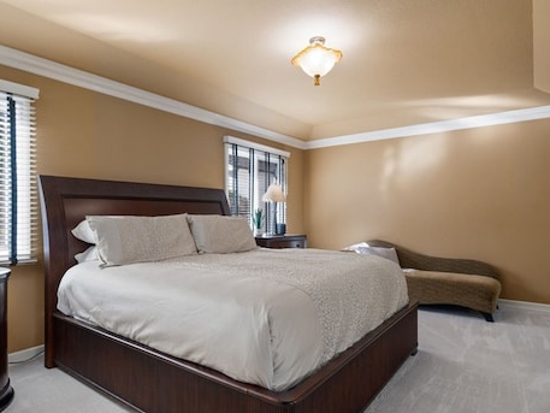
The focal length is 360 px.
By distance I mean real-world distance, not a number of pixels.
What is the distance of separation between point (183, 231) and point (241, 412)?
1877 millimetres

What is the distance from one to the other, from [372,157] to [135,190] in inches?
144

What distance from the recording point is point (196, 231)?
131 inches

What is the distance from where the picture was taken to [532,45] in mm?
2982

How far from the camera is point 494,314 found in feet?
13.8

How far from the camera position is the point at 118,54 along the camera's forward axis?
3.09 meters

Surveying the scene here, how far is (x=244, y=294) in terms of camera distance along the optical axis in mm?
1659

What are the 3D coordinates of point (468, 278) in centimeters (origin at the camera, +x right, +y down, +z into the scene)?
(225, 85, 420)

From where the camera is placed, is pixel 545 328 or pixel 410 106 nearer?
pixel 545 328

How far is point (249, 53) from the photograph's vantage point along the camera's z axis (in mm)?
3180

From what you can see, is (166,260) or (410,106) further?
(410,106)

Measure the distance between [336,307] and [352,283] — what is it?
1.01ft

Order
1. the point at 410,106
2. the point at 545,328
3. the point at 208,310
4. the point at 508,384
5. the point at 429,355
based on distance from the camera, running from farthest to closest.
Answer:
1. the point at 410,106
2. the point at 545,328
3. the point at 429,355
4. the point at 508,384
5. the point at 208,310

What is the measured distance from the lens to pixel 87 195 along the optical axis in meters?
3.10

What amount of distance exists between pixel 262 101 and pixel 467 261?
3.36m

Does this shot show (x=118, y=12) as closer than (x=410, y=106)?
Yes

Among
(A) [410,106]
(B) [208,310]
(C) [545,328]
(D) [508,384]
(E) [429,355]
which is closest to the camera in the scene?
(B) [208,310]

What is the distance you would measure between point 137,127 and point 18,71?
43.2 inches

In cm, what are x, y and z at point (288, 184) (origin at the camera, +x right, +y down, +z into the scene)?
(21, -35, 593)

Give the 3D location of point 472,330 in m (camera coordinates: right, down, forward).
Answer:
(2.02, 1.27, 3.68)

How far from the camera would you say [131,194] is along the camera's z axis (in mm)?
3436

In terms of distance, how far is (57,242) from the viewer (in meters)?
2.79

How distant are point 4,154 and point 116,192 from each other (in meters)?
0.88
